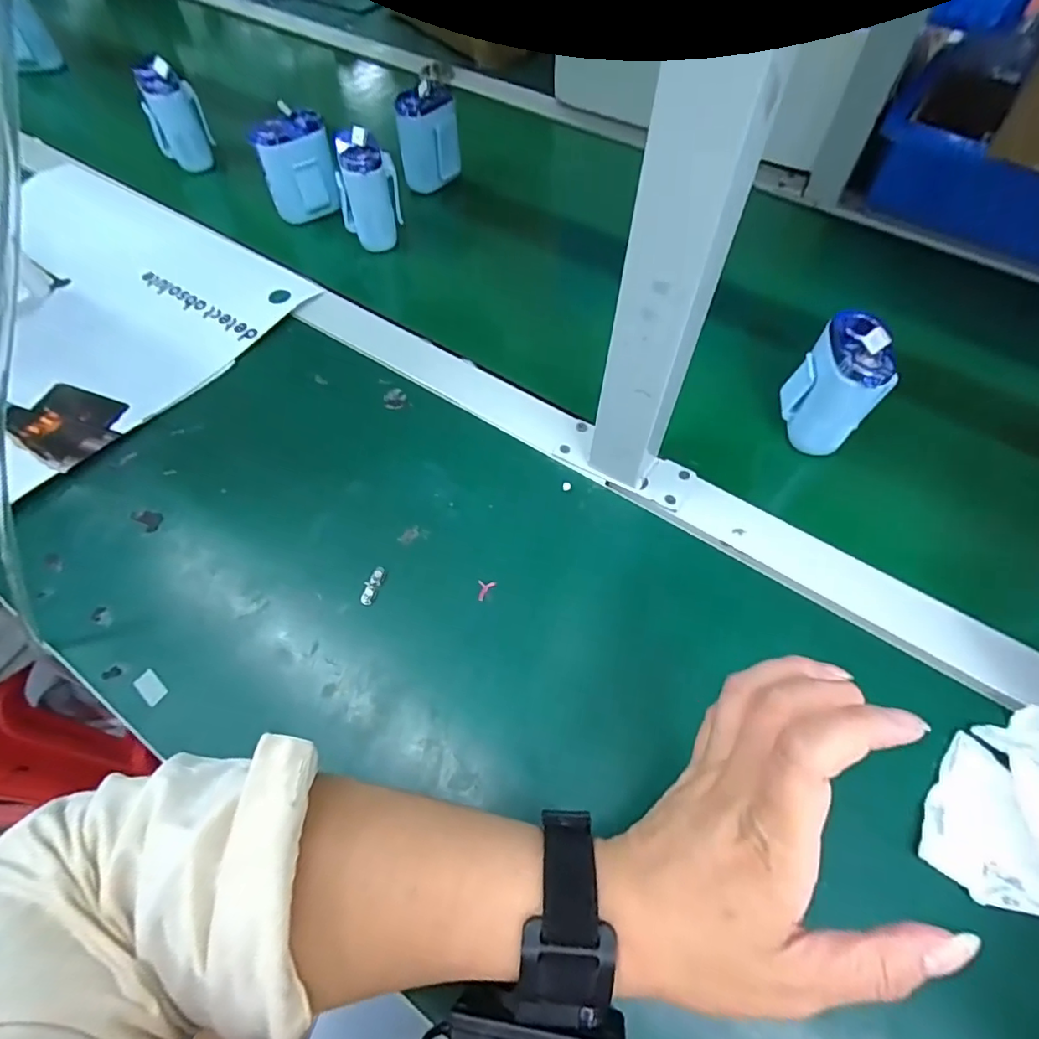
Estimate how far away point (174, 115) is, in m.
0.558
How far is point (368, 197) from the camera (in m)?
0.490
